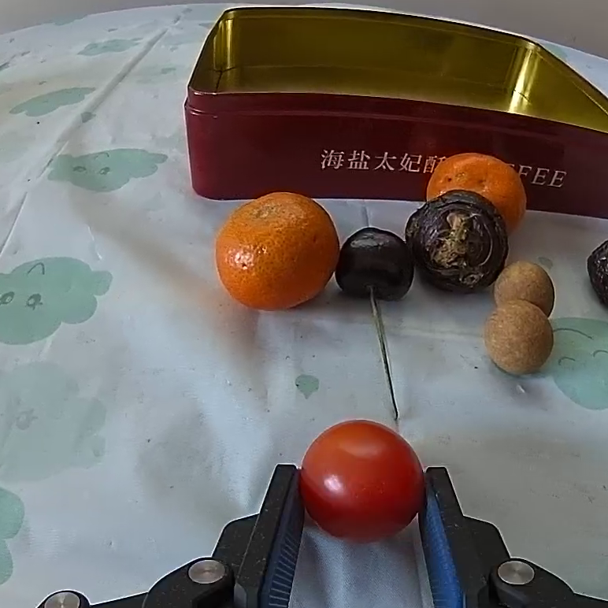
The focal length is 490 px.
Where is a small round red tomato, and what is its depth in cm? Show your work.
Location: (362, 483)
Endpoints: (300, 480), (424, 480)
Apparent size = 424 - 300 = 124 px
Actual size ≈ 2.8 cm
Distance from the camera = focal length * actual size / apparent size = 490 * 2.8 / 124 = 11.1 cm
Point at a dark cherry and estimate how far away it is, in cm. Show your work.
Location: (376, 262)
Endpoints: (372, 293), (379, 229)
Apparent size = sqrt((379 - 372)^2 + (293 - 229)^2) = 64 px
Actual size ≈ 2.3 cm
Distance from the camera = focal length * actual size / apparent size = 490 * 2.3 / 64 = 17.6 cm
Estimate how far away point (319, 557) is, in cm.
11.9
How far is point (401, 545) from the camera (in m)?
0.123
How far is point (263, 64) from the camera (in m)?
0.302
